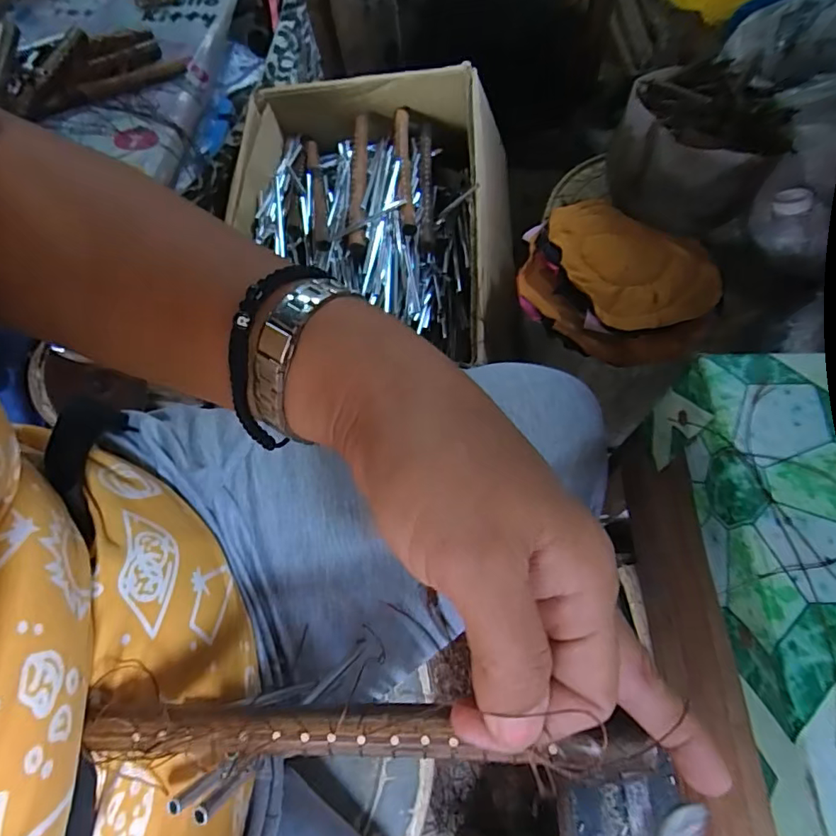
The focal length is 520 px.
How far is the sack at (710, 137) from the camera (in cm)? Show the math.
Endpoints: (608, 148), (792, 148)
Physical span ≈ 17.9 cm
Span in the image = 792 − 608 = 184 px
Distance = focal length × physical span ÷ span in the image = 520 × 17.9 ÷ 184 = 50.6 cm
